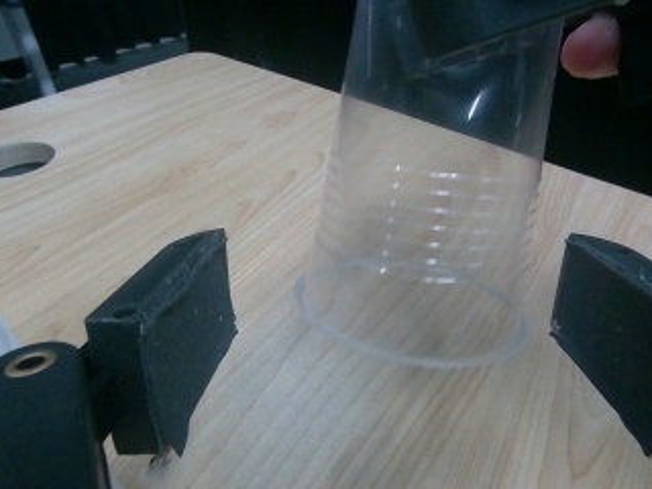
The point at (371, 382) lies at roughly 19 centimeters from the camera.
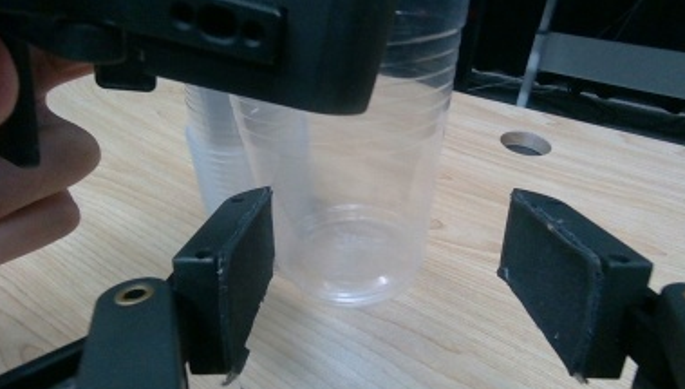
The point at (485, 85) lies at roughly 198 centimeters from the camera.
